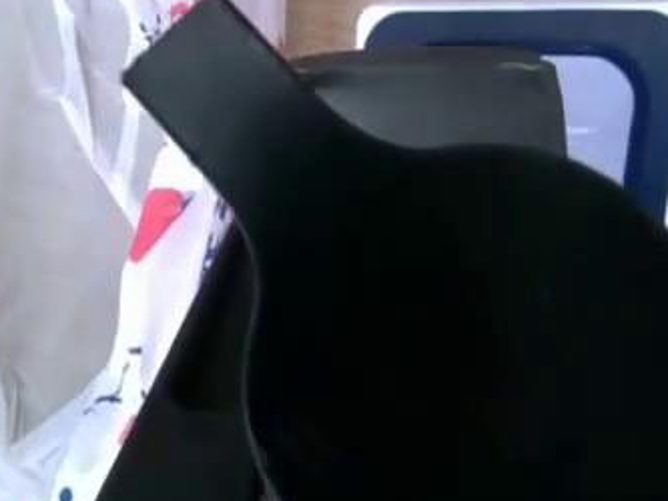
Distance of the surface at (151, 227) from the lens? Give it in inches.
8.3 inches
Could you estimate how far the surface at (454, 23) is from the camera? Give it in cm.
18.0 centimeters
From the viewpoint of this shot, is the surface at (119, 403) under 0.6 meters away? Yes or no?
yes
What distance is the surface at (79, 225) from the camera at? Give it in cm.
31.9 centimeters
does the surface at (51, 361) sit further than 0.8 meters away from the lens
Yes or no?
no
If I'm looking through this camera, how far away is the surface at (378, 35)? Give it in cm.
18.8 centimeters
